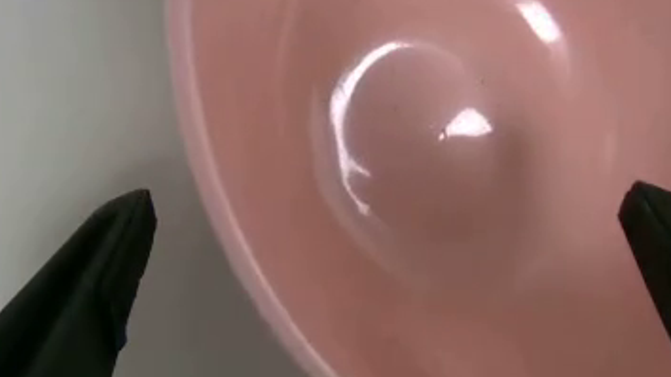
the spot at (302, 154) depth from viewpoint (mm):
144
depth to the spot at (300, 82) (mm):
144
viewer distance to the spot at (459, 209) (mm):
158
depth of the spot at (332, 4) (mm):
149
range to the spot at (336, 108) (mm):
150
